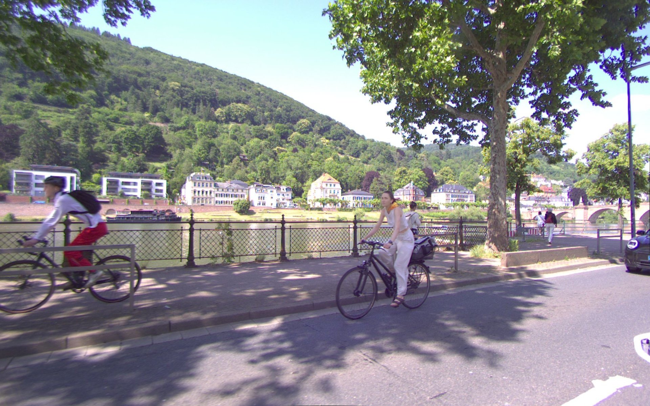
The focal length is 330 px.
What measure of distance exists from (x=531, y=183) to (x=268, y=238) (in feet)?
60.5

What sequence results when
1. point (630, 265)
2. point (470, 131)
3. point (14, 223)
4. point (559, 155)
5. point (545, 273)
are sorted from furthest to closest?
point (559, 155), point (470, 131), point (630, 265), point (545, 273), point (14, 223)

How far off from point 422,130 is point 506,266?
8.61 meters

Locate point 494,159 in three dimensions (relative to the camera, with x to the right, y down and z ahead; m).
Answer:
(5.55, -1.48, 11.11)

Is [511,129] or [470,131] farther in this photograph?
[511,129]

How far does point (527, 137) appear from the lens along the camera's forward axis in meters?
20.7

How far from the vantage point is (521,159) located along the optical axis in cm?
2032

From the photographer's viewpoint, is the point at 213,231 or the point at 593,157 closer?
the point at 213,231

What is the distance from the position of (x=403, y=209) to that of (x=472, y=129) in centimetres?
1297

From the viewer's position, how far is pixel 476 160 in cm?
2281

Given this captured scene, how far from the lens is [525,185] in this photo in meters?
20.7

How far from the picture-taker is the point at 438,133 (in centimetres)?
1643

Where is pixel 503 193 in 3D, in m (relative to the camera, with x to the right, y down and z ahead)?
(5.92, -0.39, 11.21)

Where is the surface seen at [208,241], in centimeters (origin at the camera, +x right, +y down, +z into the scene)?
(-313, 91, 874)

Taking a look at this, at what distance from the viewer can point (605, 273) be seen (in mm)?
7868

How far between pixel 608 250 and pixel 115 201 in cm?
1462

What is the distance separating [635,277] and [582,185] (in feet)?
80.9

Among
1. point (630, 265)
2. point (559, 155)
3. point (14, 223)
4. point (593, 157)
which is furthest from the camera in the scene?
point (593, 157)

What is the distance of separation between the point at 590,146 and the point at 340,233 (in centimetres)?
2770

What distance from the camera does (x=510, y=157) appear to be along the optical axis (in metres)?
21.6

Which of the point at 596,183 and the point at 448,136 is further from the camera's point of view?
the point at 596,183

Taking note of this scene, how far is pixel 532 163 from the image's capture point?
22106 mm

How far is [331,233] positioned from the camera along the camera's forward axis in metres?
10.6
